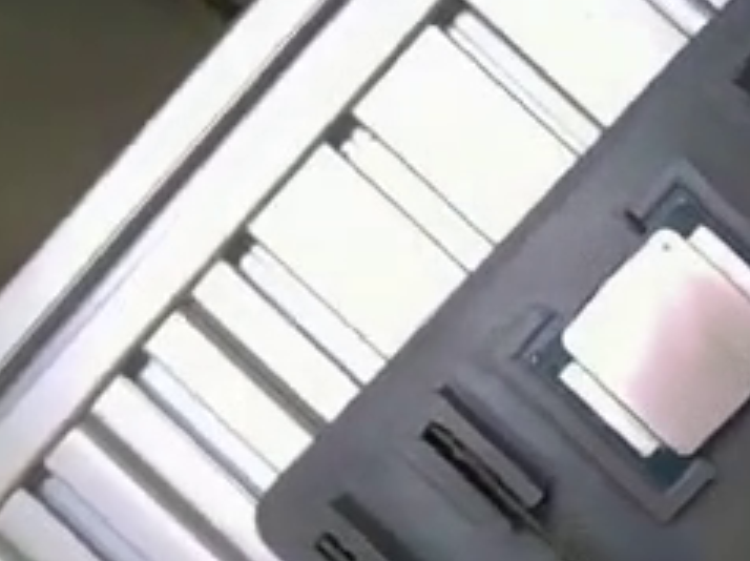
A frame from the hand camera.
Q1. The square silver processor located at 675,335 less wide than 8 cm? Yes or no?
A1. yes

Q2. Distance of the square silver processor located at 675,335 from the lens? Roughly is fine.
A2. 29 cm

